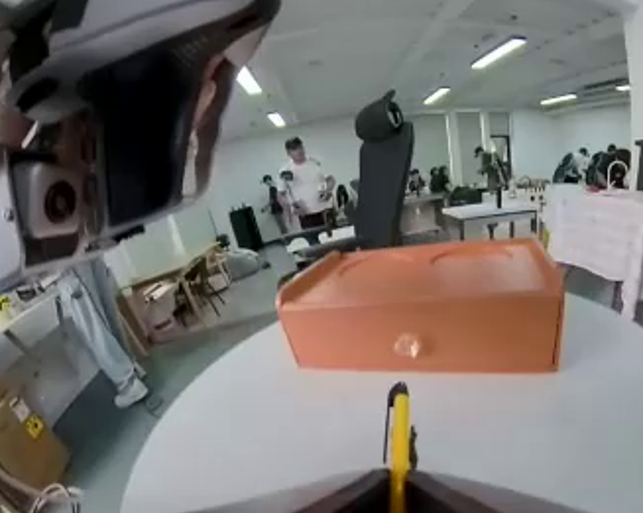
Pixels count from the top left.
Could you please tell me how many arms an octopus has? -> Eight arms
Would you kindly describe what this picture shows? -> An orange box with a clear knob sits on a round white table in a busy room with desks, chairs and several people in the background.
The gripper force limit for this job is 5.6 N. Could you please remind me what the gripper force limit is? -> 5.6 N
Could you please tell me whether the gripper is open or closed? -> The gripper appears to be closed.
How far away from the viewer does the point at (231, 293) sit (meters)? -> 3.95 m
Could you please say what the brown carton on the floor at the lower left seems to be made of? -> Cardboard
